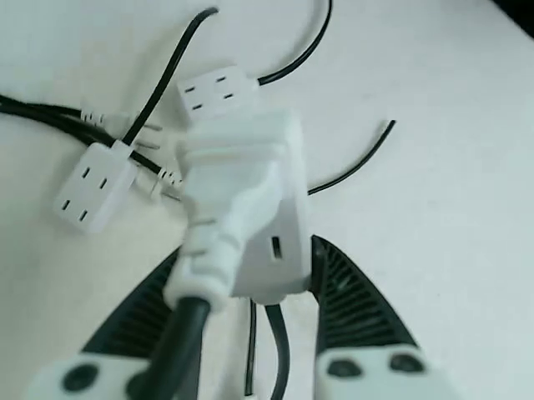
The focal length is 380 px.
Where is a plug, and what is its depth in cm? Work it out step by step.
Pixel: (97, 187)
Endpoints: (72, 224), (124, 144)
Size in the image = sqrt((124 - 72)^2 + (224 - 144)^2) = 95 px
Real size ≈ 5.7 cm
Depth = focal length * real size / size in the image = 380 * 5.7 / 95 = 22.8 cm
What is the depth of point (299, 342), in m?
0.25
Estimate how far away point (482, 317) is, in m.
0.28
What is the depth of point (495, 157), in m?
0.30
